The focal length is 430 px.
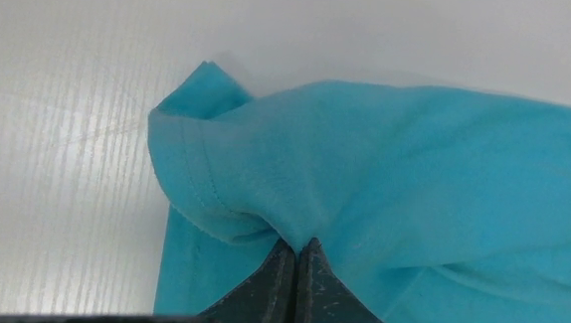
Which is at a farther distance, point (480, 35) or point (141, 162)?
point (480, 35)

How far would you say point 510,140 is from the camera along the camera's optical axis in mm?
265

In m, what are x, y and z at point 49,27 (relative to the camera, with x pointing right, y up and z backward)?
(-0.111, 0.063, -0.217)

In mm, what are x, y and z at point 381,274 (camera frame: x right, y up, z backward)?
(58, -68, -248)

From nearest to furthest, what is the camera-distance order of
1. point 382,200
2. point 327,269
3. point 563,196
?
1. point 327,269
2. point 382,200
3. point 563,196

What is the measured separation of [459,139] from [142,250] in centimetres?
19.3

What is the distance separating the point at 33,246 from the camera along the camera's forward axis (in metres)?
0.217

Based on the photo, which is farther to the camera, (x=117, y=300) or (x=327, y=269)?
(x=117, y=300)

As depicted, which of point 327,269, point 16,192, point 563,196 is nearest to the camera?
point 327,269

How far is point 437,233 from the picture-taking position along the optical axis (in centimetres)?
25.0

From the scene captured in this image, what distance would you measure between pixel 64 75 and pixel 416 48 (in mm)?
191

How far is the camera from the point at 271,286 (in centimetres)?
9.5

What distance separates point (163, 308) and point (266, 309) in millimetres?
166

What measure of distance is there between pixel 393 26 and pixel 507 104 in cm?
8.9

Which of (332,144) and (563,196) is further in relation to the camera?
(563,196)

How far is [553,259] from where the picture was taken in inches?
11.04

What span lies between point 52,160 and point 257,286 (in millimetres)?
165

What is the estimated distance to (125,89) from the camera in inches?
8.84

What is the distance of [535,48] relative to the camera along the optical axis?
0.908 feet

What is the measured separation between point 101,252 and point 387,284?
0.160m

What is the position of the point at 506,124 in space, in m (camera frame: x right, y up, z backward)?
(0.141, 0.023, -0.263)

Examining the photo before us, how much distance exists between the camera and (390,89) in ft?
0.819

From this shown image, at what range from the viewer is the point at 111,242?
0.225m
